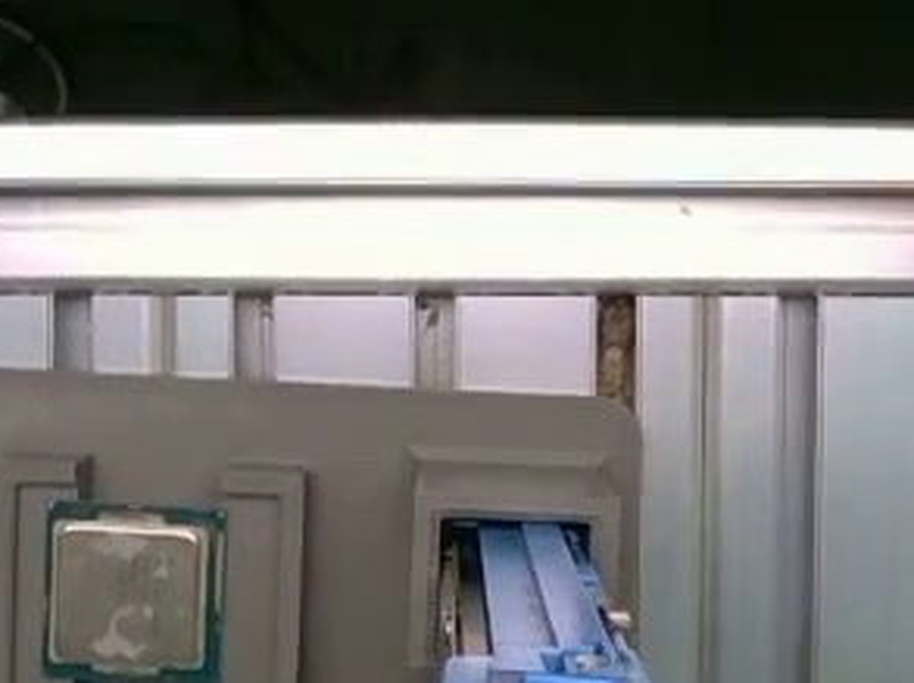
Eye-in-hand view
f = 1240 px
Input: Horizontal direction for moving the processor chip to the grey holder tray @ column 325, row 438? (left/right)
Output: Right.
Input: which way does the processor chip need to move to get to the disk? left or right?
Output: Right.
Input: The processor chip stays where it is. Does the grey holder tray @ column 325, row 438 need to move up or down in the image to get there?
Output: Down.
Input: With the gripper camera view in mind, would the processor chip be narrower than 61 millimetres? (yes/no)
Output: Yes.
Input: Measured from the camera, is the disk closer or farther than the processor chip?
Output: Closer.
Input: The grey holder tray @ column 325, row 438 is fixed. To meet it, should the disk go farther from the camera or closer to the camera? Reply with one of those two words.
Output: Farther.
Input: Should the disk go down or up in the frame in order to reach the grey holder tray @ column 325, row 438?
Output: Up.
